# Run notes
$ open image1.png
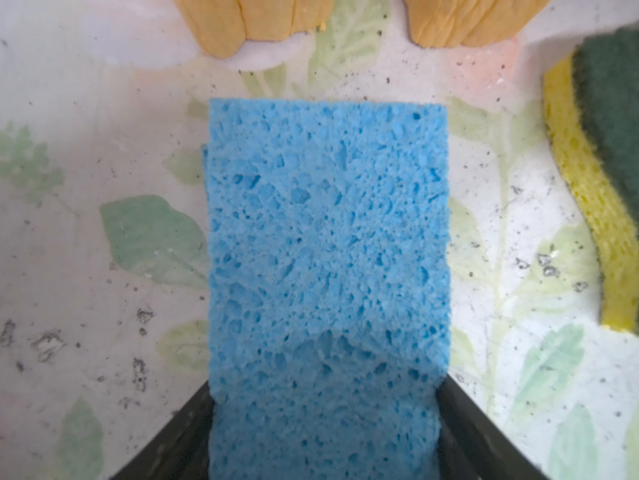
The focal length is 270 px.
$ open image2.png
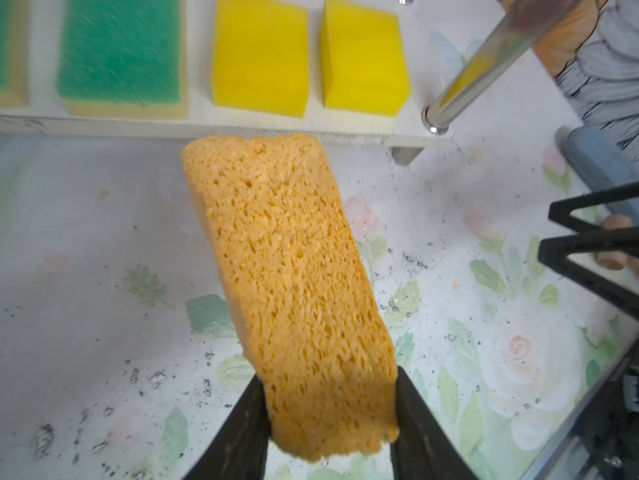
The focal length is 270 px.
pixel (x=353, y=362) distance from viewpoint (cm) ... 8.3
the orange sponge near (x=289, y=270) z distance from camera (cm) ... 9.0
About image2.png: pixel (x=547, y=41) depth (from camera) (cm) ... 47.9
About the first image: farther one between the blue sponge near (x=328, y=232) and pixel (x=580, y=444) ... pixel (x=580, y=444)
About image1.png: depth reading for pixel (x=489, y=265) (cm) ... 11.4
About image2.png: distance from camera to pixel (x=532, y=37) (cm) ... 16.7
